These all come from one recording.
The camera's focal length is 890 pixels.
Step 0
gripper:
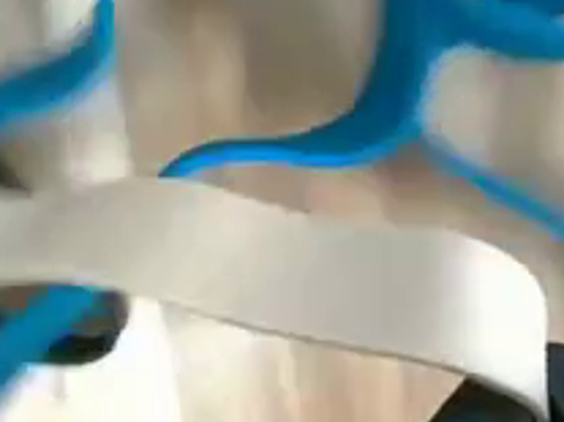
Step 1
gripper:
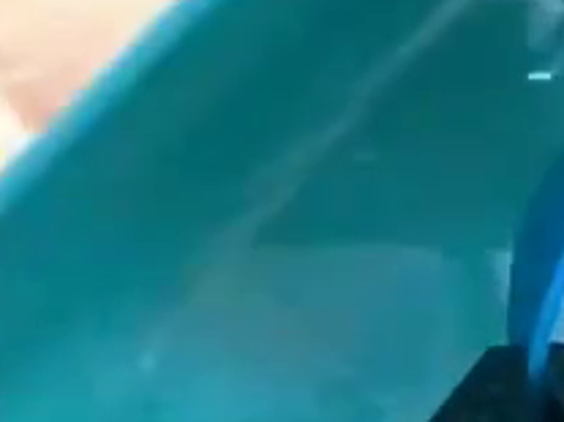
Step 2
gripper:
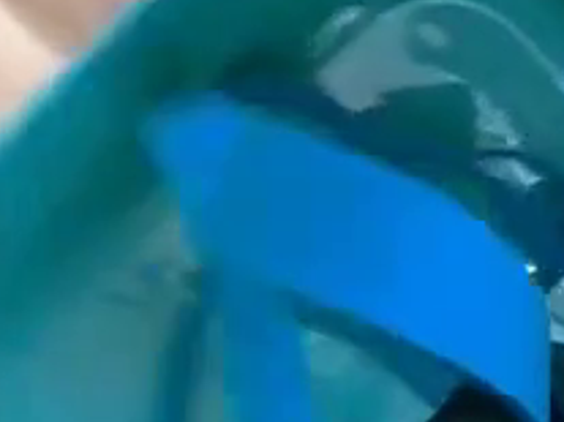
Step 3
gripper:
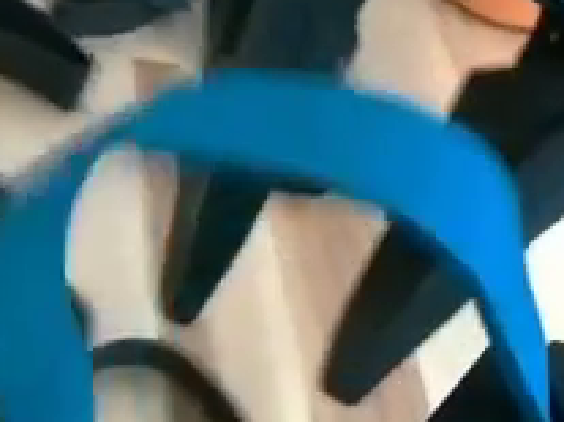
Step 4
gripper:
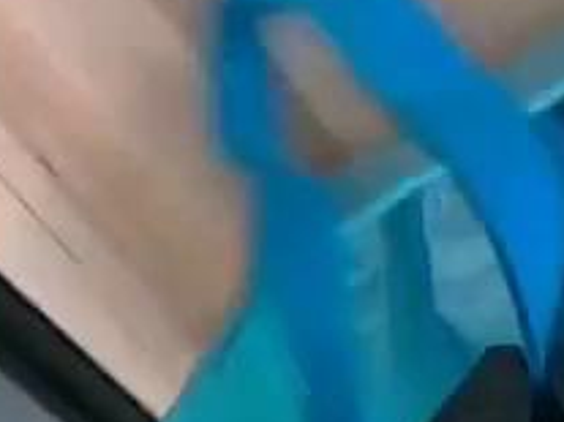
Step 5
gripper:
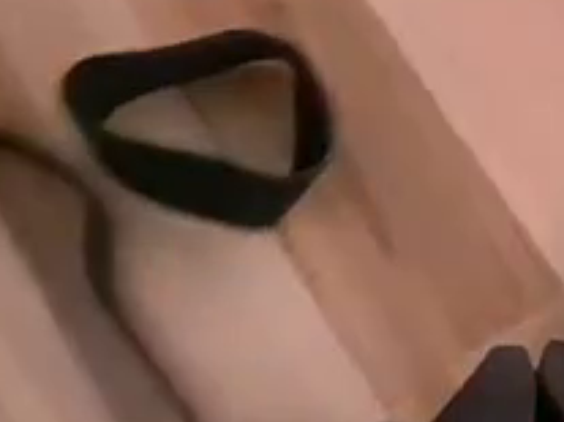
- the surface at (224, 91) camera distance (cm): 19.0
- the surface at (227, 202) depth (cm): 18.0
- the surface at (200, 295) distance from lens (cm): 18.0
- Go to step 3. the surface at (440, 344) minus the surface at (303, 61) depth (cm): 18.1
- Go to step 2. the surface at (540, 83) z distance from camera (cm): 22.8
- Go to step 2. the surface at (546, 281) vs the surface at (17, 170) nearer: surface at (17, 170)
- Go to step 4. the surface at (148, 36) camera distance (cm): 22.9
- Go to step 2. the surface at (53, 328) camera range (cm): 25.9
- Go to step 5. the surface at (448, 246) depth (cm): 17.7
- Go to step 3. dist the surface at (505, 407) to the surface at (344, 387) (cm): 6.3
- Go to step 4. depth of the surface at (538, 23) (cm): 22.3
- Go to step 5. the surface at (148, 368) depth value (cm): 17.8
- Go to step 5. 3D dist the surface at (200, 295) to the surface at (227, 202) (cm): 1.9
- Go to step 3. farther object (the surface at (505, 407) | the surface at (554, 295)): surface at (554, 295)
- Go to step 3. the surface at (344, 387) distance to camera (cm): 14.4
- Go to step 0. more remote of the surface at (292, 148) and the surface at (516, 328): surface at (292, 148)
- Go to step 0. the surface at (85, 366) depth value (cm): 17.3
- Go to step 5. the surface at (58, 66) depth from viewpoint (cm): 19.6
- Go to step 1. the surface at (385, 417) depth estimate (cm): 17.9
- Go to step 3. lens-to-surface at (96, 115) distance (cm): 33.1
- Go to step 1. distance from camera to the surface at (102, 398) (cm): 18.7
